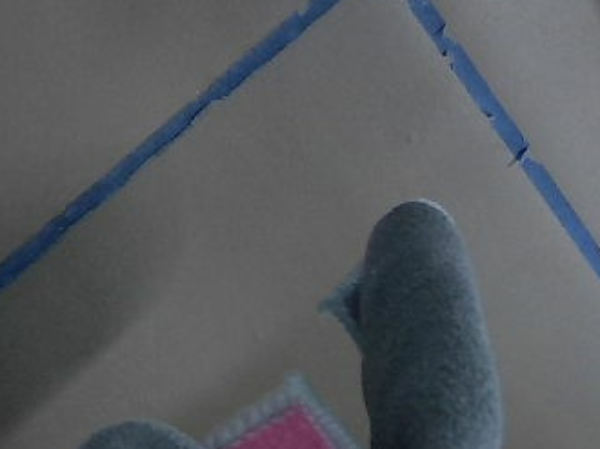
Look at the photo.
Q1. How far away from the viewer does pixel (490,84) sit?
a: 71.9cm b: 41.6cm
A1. b

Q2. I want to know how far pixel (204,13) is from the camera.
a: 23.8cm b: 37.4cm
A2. b

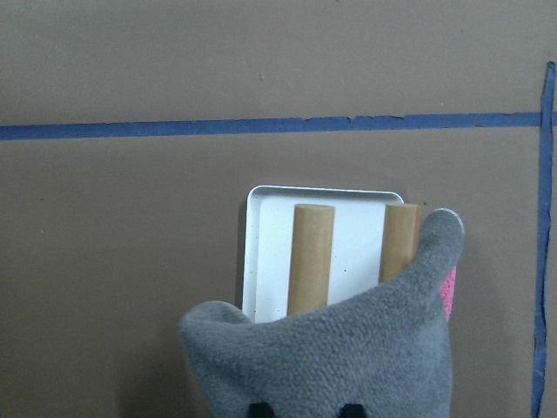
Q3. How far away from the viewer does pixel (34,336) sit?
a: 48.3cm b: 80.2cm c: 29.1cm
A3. c

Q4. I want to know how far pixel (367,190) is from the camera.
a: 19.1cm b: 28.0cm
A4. b

